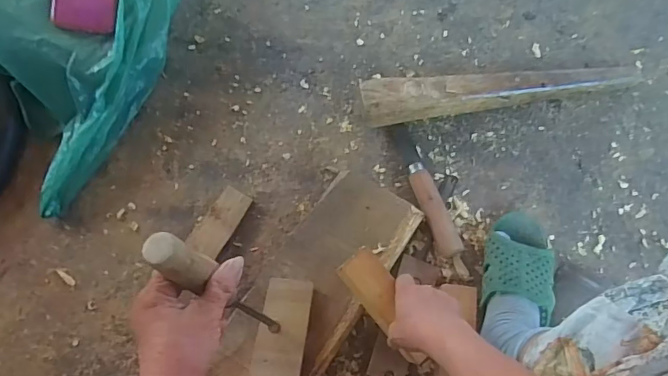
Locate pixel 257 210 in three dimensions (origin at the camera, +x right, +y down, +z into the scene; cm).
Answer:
(-10.4, 3.4, 68.9)

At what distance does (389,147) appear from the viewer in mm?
710

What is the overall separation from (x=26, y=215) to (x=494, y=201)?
652mm

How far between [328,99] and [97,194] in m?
0.355

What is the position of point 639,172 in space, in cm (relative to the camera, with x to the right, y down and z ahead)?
(45.4, -2.2, 68.4)

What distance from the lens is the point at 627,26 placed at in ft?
2.535

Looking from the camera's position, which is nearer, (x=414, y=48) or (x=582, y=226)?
(x=582, y=226)

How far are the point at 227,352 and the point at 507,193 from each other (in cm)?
43.3

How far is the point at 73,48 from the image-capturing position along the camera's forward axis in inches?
27.71

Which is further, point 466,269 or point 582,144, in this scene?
point 582,144

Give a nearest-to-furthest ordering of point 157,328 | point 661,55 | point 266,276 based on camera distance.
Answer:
point 157,328 → point 266,276 → point 661,55

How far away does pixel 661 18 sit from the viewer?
773 mm

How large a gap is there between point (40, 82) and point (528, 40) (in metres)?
0.718

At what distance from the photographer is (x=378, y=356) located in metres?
0.591

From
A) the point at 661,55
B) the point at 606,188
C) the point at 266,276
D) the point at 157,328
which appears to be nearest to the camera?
the point at 157,328

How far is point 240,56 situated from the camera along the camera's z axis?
780mm

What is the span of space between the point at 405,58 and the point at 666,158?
422 mm

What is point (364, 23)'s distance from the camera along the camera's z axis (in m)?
0.791

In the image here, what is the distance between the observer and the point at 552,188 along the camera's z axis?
675mm

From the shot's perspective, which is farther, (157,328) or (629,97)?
(629,97)

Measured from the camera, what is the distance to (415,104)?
672 mm

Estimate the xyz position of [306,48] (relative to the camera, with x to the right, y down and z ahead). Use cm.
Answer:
(-3.9, -21.4, 77.9)

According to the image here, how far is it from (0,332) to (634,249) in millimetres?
864
